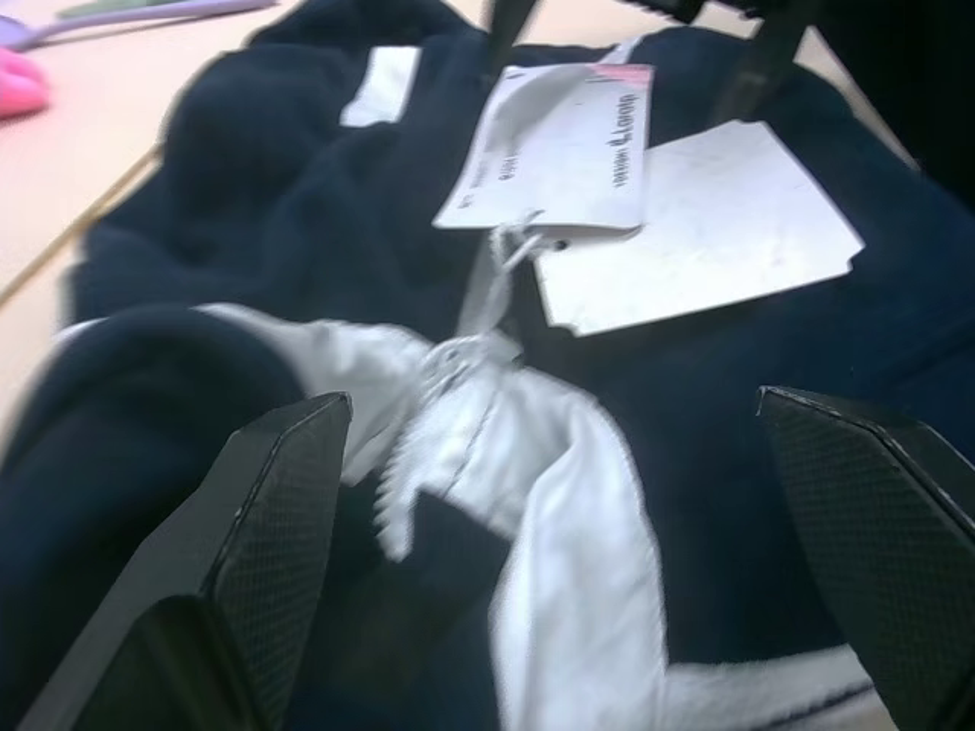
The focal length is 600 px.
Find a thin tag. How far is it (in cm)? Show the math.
Position in the image: (559, 137)
Edges: (473, 145), (644, 147)
Size in the image = √((644 − 473)² + (147 − 145)²) = 171 px
Actual size ≈ 6.0 cm
Distance = focal length × actual size ÷ size in the image = 600 × 6.0 ÷ 171 = 21.1 cm
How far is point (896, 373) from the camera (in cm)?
13.7
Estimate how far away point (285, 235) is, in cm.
18.8
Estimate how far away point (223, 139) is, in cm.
20.8
